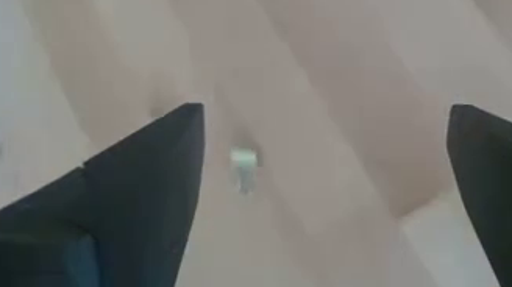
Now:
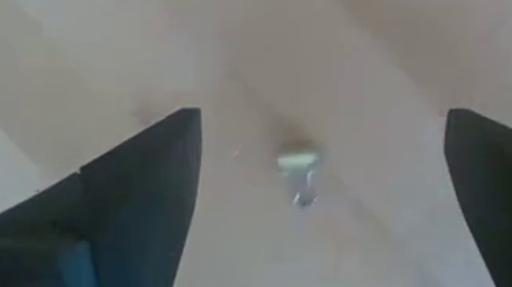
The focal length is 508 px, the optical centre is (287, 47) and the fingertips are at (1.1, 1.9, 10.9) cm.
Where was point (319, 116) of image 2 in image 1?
[266, 129]
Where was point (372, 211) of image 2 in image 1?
[290, 211]
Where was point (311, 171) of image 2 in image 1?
[253, 171]
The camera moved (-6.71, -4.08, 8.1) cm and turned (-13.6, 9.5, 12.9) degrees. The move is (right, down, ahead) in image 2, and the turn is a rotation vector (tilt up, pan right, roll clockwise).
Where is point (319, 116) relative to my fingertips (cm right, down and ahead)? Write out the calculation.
Match in image 1: (266, 129)
Lens distortion: small
With the camera's turn undone = (266, 129) rotated by (13.6, -9.5, -12.9) degrees = (187, 21)
Disparity in x = 187 - 319 = -132 px
Pixels from centre = 187 - 287 = -100 px
Depth = (focal length * move right - pixels from centre * move ahead) / disparity = (508 * (-6.71) - (-100) * 8.1) / (-132) = (-3408.68 - (-810)) / (-132) = -2598.68 / (-132) = 19.7 cm
Right of the camera = (x - centre x) * depth / focal length = (319 - 287) * 19.7 / 508 = 1.2 cm
Down from the camera = (y - centre y) * depth / focal length = (116 - 47) * 19.7 / 508 = 2.7 cm
Offset = (right, down, depth) - fingertips = (1.2, 2.7, 19.7) - (1.1, 1.9, 10.9) = (0.1, 0.8, 8.8) cm
Between the fingers? no
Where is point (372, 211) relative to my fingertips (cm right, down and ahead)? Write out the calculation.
Match in image 1: (290, 211)
Lens distortion: small
With the camera's turn undone = (290, 211) rotated by (13.6, -9.5, -12.9) degrees = (229, 91)
Disparity in x = 229 - 372 = -143 px
Pixels from centre = 229 - 287 = -58 px
Depth = (focal length * move right - pixels from centre * move ahead) / disparity = (508 * (-6.71) - (-58) * 8.1) / (-143) = (-3408.68 - (-469.8)) / (-143) = -2938.88 / (-143) = 20.6 cm
Right of the camera = (x - centre x) * depth / focal length = (372 - 287) * 20.6 / 508 = 3.4 cm
Down from the camera = (y - centre y) * depth / focal length = (211 - 47) * 20.6 / 508 = 6.7 cm
Offset = (right, down, depth) - fingertips = (3.4, 6.7, 20.6) - (1.1, 1.9, 10.9) = (2.3, 4.8, 9.7) cm
Between the fingers? no
